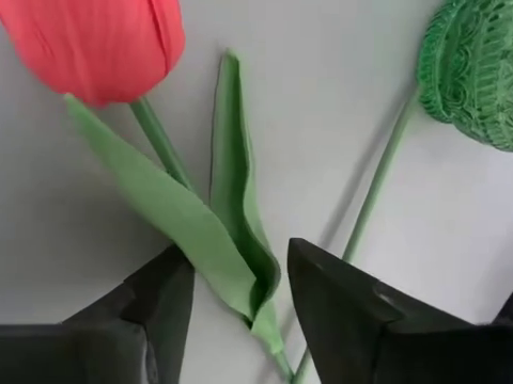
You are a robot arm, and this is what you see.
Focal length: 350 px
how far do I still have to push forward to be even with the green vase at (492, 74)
2.2 centimeters
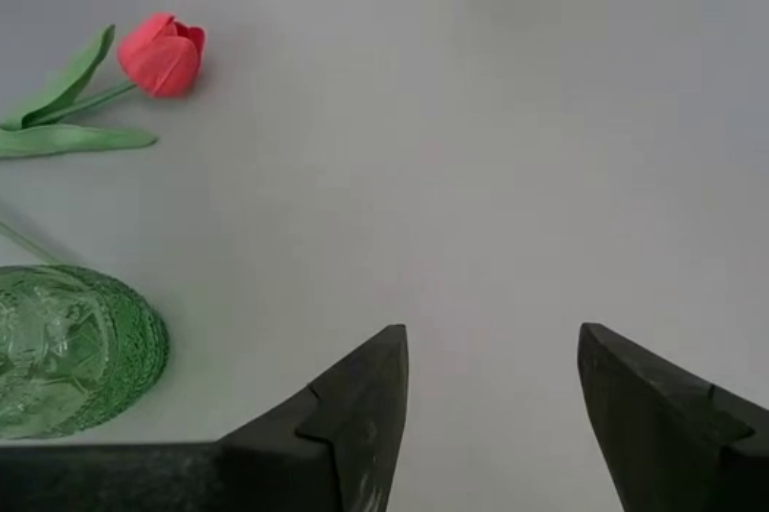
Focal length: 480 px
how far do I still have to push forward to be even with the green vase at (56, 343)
6.0 centimeters
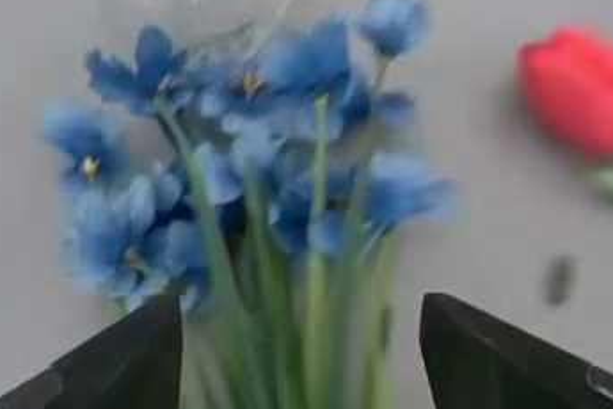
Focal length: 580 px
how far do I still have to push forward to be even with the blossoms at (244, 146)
7.4 centimeters
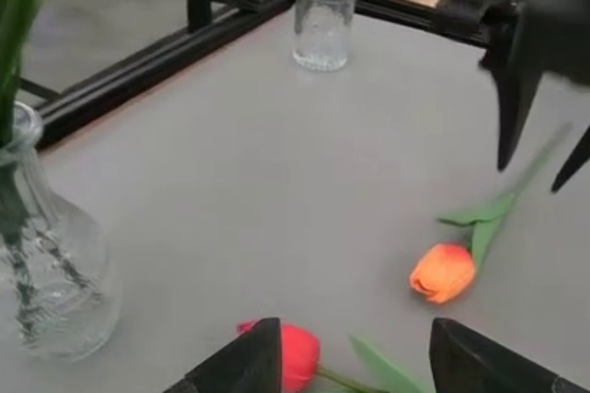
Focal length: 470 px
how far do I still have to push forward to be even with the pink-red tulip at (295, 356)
11.9 centimeters
